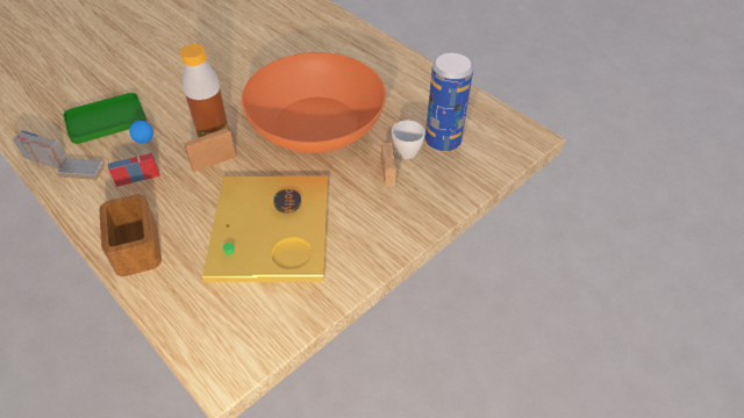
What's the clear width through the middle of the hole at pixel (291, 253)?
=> 5 centimetres
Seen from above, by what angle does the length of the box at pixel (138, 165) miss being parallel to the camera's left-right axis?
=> 21°
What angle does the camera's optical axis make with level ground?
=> 49°
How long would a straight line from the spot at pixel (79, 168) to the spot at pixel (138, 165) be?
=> 9 centimetres
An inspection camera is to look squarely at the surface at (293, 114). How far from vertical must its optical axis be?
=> 0°
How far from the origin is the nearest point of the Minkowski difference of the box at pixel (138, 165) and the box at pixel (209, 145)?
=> 4 centimetres
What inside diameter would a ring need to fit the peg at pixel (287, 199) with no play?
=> 4 centimetres
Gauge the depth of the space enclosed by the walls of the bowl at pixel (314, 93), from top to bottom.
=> 5 centimetres
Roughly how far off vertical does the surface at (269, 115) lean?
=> 48°
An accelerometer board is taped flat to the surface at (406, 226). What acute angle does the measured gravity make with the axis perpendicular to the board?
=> 0°
